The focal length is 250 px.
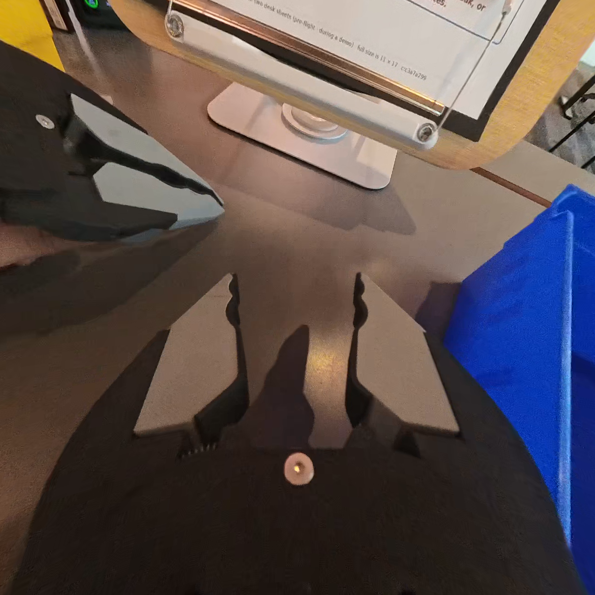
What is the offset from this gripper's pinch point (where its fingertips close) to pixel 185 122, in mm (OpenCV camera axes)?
(-120, -175, 117)

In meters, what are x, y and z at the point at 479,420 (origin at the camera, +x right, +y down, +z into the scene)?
(0.046, 0.031, 0.063)

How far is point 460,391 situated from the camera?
70 mm

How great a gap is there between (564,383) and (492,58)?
0.704 ft

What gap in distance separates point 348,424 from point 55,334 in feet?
0.642

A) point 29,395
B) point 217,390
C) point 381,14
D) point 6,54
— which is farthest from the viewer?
point 381,14

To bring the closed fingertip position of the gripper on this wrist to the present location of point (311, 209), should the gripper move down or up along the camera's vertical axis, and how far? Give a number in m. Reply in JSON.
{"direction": "up", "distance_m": 0.074}

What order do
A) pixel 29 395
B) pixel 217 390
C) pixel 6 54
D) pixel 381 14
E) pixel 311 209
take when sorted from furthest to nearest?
pixel 311 209
pixel 381 14
pixel 29 395
pixel 6 54
pixel 217 390

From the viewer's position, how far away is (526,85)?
178 mm

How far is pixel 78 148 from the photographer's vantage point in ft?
0.427

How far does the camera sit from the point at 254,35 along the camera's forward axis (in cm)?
17.7

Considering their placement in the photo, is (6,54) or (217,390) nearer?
(217,390)

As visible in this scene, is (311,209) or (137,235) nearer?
(137,235)

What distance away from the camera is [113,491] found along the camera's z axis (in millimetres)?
49

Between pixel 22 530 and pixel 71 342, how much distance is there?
0.297 ft

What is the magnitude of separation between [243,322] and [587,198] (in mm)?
244

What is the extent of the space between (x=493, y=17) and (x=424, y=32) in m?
0.043

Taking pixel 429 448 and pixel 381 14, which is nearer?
pixel 429 448

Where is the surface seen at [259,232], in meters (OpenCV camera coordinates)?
(-0.034, -0.059, 0.225)

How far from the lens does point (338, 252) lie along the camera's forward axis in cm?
23.4

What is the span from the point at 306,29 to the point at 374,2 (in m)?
0.047

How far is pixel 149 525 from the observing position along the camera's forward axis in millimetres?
42

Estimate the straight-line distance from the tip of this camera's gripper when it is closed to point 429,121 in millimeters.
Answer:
150

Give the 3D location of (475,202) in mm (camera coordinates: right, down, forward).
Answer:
(227, -121, 319)

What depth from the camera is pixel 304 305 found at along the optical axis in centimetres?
20.1

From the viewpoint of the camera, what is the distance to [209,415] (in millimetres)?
64

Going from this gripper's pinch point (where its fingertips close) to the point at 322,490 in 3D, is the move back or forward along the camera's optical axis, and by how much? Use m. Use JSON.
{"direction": "back", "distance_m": 0.106}
